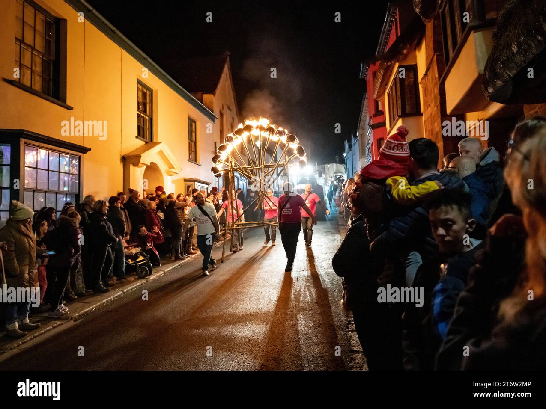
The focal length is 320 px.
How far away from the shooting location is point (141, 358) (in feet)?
11.9

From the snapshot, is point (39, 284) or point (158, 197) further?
point (158, 197)

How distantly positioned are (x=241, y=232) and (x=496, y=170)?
9.38m

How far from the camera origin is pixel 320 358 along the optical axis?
344 centimetres

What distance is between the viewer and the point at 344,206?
15.7 meters

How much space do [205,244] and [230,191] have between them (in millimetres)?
1902

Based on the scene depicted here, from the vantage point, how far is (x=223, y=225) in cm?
1299

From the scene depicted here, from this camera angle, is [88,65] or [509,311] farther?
[88,65]

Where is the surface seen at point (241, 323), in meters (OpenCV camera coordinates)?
(-0.45, 1.70, 4.58)

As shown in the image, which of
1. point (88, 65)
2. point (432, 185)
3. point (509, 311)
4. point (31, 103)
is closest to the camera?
point (509, 311)

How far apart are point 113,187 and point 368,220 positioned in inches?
377

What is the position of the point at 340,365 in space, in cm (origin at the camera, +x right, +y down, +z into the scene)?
(70, 166, 329)

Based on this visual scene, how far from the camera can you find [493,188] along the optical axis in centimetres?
284

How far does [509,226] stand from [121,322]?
5.21 m

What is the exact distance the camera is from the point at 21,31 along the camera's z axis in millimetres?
7172

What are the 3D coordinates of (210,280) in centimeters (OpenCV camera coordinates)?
(-141, 171, 724)

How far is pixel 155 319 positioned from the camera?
493 centimetres

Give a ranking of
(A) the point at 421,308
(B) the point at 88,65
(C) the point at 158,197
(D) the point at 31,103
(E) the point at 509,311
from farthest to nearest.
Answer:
(C) the point at 158,197 > (B) the point at 88,65 > (D) the point at 31,103 > (A) the point at 421,308 > (E) the point at 509,311

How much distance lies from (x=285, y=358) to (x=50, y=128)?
771cm

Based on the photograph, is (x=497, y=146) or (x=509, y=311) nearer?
(x=509, y=311)

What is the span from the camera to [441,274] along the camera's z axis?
64.5 inches

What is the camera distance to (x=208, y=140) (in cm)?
1980

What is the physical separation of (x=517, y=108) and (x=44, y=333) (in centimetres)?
933
